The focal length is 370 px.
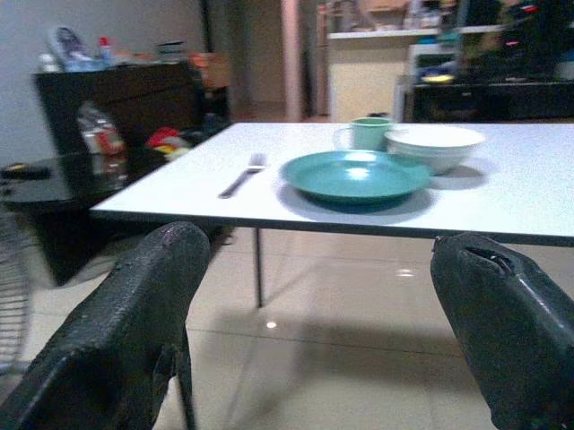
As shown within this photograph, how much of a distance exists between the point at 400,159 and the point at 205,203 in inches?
12.21

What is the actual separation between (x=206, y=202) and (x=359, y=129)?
29.8cm

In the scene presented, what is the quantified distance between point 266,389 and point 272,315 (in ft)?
0.890

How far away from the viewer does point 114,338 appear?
57mm

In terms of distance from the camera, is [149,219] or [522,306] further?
[149,219]

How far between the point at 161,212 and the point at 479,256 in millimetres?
457

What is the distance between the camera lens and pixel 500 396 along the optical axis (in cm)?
7.1

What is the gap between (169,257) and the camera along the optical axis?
75 millimetres

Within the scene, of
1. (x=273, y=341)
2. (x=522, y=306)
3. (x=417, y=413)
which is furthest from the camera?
(x=273, y=341)

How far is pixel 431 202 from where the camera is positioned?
1.597 ft

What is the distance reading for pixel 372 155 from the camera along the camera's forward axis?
0.600 metres

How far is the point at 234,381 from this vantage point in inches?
37.35

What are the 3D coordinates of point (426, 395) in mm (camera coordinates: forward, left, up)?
(884, -336, -442)

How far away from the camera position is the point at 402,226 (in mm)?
426

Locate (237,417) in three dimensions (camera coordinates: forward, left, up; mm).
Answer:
(858, 123, -481)

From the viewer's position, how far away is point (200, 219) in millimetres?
479

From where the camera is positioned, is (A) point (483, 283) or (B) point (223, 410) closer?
(A) point (483, 283)

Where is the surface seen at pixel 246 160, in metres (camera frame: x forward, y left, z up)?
(0.693, 0.082, 0.104)

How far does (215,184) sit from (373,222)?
0.267m

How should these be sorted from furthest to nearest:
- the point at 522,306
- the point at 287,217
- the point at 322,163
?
1. the point at 322,163
2. the point at 287,217
3. the point at 522,306

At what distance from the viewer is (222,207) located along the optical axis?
0.497 m

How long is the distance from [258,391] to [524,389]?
95.6 cm

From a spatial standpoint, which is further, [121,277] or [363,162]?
[363,162]
